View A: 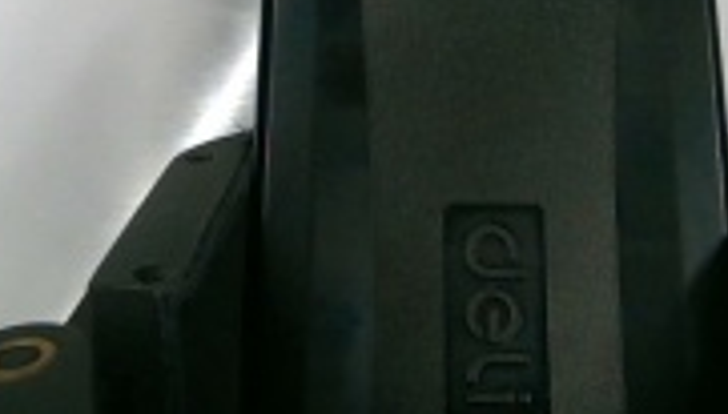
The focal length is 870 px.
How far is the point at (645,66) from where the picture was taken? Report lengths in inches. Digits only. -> 3.2
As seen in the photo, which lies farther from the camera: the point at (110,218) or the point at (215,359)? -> point at (110,218)
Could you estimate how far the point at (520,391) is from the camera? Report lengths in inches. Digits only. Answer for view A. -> 2.9
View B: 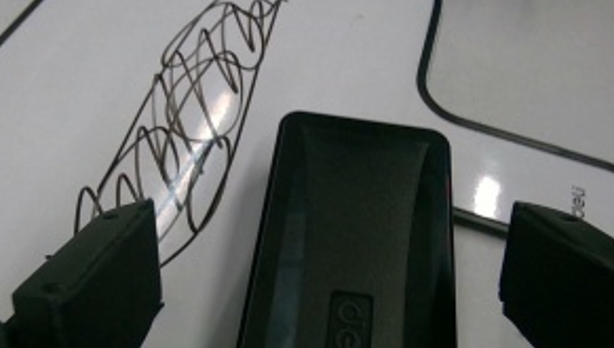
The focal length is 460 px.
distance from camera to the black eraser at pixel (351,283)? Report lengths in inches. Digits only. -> 4.2
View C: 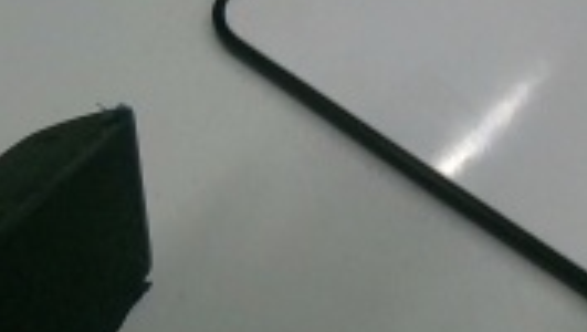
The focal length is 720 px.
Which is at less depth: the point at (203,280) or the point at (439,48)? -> point at (203,280)
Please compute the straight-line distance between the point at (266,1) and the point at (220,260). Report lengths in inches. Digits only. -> 3.2
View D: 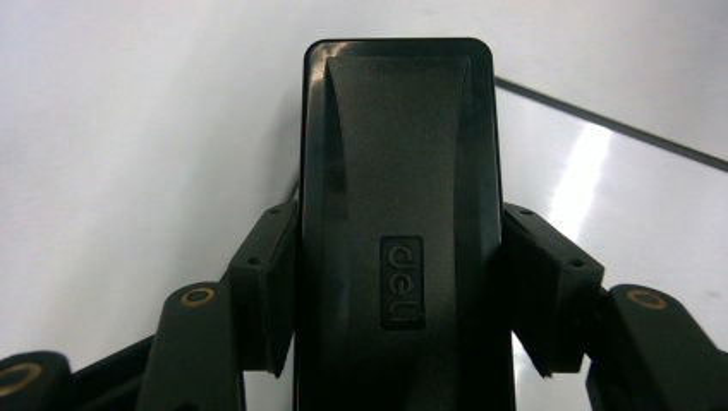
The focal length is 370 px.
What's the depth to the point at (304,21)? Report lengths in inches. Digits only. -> 5.4
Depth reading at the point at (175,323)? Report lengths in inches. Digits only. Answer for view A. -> 2.6
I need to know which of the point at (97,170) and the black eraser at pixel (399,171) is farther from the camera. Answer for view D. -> point at (97,170)
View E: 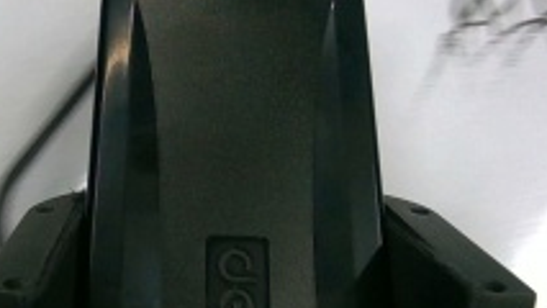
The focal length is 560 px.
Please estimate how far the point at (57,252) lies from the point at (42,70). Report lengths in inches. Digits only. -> 3.0
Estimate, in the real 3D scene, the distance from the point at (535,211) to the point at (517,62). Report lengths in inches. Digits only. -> 1.4
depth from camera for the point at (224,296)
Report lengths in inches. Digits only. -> 2.9
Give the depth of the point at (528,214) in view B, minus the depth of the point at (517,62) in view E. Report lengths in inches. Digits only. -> -2.1
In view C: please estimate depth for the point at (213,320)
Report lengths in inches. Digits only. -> 6.1
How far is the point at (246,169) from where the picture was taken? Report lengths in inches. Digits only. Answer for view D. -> 5.1
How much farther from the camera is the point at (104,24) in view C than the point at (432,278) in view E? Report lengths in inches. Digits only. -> 5.4
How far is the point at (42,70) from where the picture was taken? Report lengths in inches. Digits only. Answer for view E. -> 5.2
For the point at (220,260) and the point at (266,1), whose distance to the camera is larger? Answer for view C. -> point at (266,1)
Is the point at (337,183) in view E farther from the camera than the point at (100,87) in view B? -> nope
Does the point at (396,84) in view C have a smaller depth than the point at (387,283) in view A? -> nope
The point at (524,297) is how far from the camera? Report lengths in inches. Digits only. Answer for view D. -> 2.9
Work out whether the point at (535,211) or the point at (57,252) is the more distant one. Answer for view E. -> point at (535,211)
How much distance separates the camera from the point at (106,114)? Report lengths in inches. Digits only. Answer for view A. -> 4.9
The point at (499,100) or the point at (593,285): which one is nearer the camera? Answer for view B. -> point at (593,285)
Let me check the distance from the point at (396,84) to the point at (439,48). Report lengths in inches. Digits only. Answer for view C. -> 0.7
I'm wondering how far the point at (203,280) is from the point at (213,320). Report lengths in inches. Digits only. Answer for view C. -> 0.4
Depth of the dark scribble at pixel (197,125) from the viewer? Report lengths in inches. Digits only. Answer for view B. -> 6.4
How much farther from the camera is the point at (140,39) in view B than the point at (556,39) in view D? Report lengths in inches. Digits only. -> 2.0
